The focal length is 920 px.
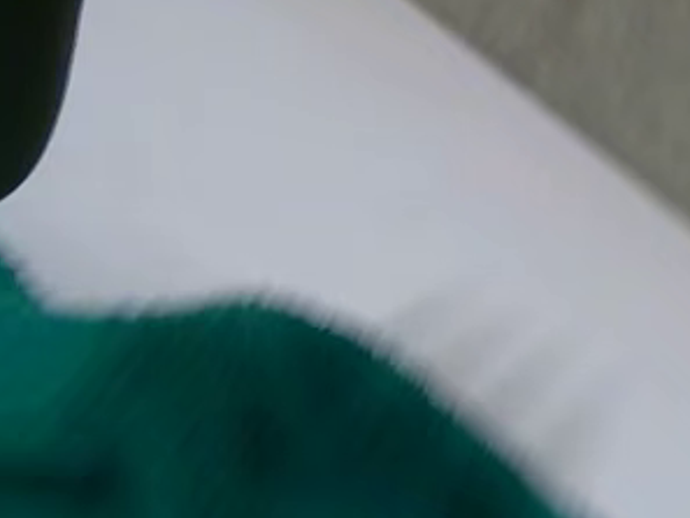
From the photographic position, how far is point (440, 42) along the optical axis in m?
0.680

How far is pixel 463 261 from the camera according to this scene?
1.485 ft

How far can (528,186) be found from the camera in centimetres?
55.4

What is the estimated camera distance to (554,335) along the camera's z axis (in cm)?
43.9

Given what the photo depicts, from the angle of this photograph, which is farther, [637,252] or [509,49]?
[509,49]

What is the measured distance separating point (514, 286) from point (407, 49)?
24.3 cm

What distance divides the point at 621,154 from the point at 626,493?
344 millimetres

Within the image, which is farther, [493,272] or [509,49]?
[509,49]

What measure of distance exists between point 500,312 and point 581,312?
60 mm

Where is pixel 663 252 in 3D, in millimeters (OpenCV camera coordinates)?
(206, -3, 578)

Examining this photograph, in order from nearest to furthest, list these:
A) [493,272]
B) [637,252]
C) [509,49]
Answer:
[493,272], [637,252], [509,49]

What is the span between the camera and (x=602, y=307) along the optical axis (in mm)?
482

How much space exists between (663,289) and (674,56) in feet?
0.604

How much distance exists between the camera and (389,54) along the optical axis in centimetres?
61.3

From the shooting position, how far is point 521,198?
539 millimetres

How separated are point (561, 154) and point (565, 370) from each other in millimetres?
240

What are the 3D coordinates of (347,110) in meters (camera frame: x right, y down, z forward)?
(0.002, -0.084, 0.518)

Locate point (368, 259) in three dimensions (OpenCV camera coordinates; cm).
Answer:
(1.1, 0.0, 41.6)

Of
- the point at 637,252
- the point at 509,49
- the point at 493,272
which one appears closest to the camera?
the point at 493,272

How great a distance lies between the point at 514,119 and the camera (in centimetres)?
63.1

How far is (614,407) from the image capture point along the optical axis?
41.6 cm

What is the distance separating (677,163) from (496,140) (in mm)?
150
